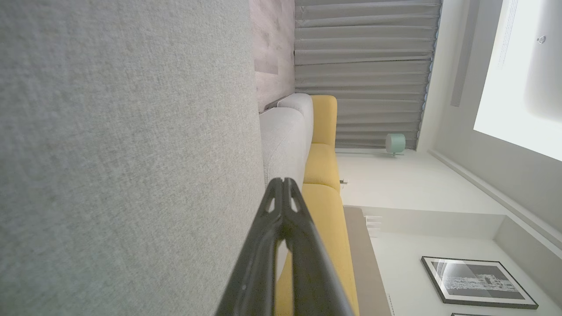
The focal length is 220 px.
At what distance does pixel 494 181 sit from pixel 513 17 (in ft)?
5.452

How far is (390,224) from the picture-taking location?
78.22 inches

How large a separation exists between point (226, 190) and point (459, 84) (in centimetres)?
373.4

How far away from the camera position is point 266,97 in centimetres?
178.2

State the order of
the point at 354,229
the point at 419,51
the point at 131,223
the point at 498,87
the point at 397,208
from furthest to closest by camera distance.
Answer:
the point at 419,51 > the point at 498,87 > the point at 397,208 > the point at 354,229 > the point at 131,223

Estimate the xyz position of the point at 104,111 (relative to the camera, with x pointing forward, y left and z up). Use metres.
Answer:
(0.103, 0.087, 0.028)

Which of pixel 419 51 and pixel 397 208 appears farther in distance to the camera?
pixel 419 51

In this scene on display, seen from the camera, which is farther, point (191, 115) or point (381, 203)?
point (381, 203)

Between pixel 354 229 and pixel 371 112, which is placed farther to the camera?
pixel 371 112

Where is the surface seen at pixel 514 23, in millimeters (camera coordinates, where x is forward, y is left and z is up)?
(1941, -2305, 1425)

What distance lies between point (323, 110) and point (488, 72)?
5.980 feet

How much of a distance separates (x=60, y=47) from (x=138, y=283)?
0.421 ft

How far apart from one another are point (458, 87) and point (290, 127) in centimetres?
308.3

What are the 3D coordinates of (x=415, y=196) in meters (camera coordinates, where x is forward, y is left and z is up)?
(2.115, -1.339, -0.290)

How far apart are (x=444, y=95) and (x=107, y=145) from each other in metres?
4.009

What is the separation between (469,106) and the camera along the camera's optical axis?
8.628 ft

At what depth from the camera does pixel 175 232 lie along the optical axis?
15.6cm

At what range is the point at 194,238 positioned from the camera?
0.179 metres

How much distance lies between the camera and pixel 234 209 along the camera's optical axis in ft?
0.828

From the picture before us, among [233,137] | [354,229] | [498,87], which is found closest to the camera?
[233,137]

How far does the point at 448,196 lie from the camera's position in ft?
6.870

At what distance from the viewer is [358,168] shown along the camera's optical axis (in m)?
2.820

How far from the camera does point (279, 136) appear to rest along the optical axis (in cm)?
84.4
